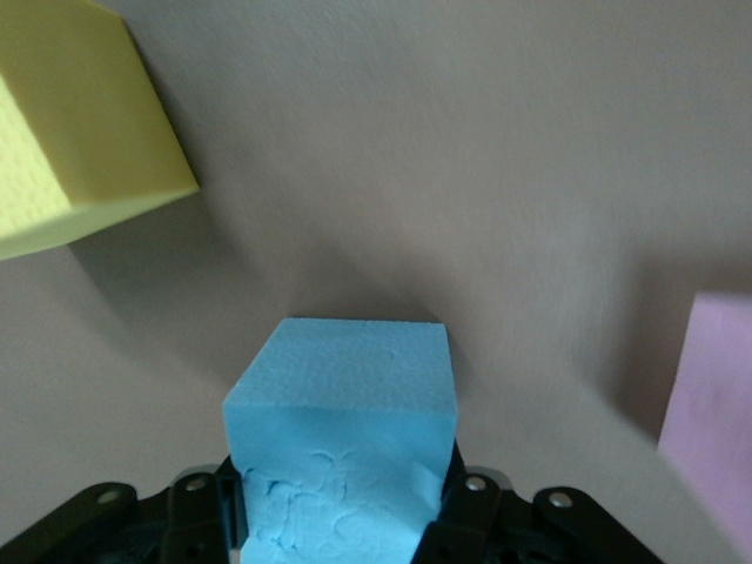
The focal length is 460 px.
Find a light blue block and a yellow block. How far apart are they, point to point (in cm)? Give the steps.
Light blue block: pixel (341, 414), depth ≈ 11.4 cm
Yellow block: pixel (92, 158), depth ≈ 11.5 cm
Gap in the image plane ≈ 9.1 cm
Depth gap = 11.5 − 11.4 = 0.1 cm
Straight-line distance = √(gap in the image plane² + depth gap²) = √(9.1² + 0.1²) = 9.1 cm
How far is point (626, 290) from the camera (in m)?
0.154
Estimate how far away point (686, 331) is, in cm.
15.6
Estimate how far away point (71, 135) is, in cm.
11.0
